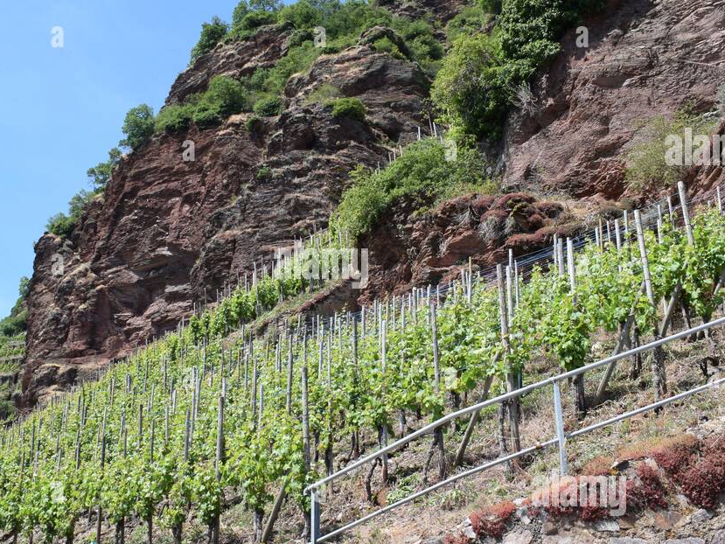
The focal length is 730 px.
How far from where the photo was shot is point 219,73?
55043 millimetres

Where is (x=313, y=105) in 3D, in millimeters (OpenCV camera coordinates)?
(-2703, -9032, 40158)

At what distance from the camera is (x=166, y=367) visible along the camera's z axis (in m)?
27.5

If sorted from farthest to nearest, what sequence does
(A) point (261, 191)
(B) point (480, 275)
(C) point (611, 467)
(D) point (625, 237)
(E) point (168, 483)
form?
(A) point (261, 191)
(B) point (480, 275)
(D) point (625, 237)
(E) point (168, 483)
(C) point (611, 467)

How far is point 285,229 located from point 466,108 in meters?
11.1

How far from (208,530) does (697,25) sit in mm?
21046

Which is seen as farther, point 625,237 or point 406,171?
point 406,171

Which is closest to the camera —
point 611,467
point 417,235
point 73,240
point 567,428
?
point 611,467

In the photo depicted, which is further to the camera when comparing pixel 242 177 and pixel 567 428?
pixel 242 177

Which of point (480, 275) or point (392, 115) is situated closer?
point (480, 275)

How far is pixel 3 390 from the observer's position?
5545 cm

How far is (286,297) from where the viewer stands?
31.0 metres

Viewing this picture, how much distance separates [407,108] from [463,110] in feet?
39.9

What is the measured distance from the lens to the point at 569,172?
23.9m

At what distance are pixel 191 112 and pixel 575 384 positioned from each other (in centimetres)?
4226

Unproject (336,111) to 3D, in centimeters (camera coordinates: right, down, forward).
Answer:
(-143, -844, 3904)

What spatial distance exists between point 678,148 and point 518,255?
17.5 feet

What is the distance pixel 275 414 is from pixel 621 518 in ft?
24.5

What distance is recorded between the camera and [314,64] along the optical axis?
44788mm

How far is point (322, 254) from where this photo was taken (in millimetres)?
30331

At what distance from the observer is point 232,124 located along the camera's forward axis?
45429 mm

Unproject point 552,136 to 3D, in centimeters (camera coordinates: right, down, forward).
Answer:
(632, -451, 2519)

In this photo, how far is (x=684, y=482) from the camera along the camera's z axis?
6.25 m
